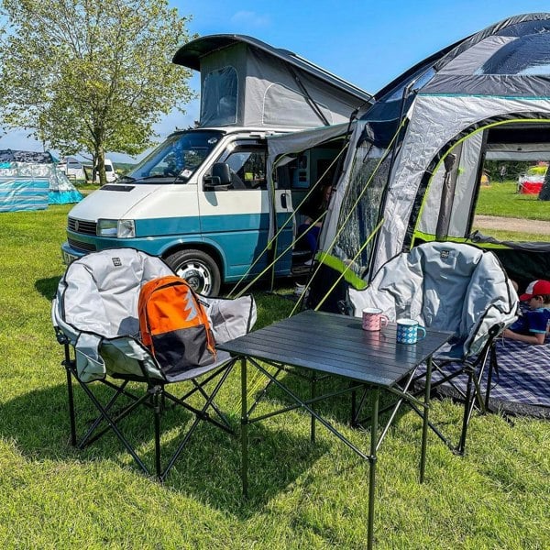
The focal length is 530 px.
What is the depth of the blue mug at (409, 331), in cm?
279.5
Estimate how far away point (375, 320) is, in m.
3.041
